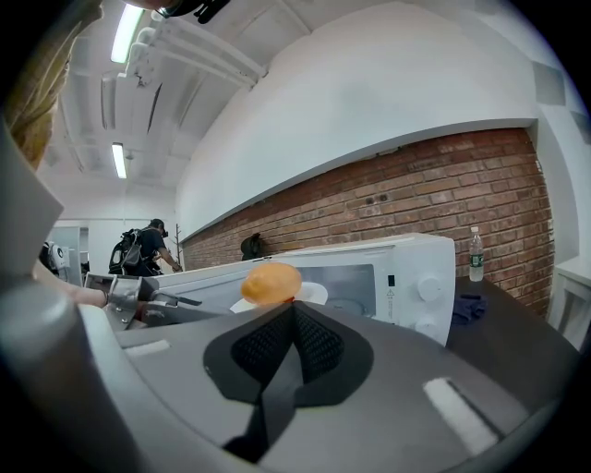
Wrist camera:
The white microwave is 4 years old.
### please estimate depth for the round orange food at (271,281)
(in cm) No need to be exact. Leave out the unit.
19

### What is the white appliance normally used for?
Heating food

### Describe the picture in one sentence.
A gripper holds a round orange item in front of a white microwave, with a brick wall, a bottle and a person wearing a backpack in the background.

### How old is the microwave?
4 years

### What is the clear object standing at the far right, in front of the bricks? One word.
Bottle

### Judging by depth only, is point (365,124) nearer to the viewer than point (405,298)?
no

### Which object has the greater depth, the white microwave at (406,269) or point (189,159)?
point (189,159)

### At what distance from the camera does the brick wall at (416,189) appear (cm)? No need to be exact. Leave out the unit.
52

